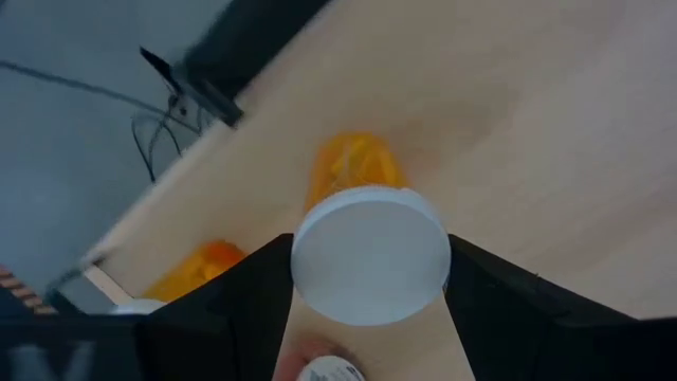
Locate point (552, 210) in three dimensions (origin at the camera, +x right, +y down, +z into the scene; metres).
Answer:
(0.101, 0.008, 0.161)

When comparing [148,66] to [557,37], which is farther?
[148,66]

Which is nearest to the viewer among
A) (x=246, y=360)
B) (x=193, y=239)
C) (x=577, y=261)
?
(x=246, y=360)

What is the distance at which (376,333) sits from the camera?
0.194 m

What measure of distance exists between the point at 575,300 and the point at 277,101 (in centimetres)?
13.6

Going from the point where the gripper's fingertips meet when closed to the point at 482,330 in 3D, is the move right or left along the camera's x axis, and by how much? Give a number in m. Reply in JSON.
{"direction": "right", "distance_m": 0.024}

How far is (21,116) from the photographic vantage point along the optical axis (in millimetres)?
1286

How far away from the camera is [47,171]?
134.3cm

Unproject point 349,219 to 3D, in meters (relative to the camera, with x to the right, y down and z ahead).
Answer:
(0.002, 0.007, 0.088)

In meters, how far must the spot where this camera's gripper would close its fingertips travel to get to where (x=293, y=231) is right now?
0.079

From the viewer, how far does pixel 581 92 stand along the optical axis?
145 millimetres

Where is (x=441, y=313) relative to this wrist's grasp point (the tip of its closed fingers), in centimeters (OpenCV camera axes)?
(4.5, 4.6, 7.6)

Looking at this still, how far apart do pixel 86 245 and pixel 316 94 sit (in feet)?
5.509

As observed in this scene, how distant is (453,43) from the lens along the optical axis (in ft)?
0.473

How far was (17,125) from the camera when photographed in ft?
4.261

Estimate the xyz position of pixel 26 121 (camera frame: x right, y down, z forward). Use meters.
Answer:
(-1.193, -0.276, 1.288)

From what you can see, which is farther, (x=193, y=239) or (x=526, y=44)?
(x=193, y=239)

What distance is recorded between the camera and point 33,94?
1251mm

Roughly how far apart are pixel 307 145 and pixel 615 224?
151mm

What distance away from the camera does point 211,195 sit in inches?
7.06

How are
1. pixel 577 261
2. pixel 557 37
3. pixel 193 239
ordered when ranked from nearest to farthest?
pixel 557 37 < pixel 577 261 < pixel 193 239

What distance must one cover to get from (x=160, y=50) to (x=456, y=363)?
51.21 inches

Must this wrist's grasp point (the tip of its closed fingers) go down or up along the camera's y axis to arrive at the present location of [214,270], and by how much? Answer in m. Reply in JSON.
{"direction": "down", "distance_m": 0.020}

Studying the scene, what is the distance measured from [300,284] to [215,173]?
10.0 centimetres

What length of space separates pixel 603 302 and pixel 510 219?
67 mm

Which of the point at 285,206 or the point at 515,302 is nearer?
the point at 515,302

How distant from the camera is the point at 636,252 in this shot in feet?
0.534
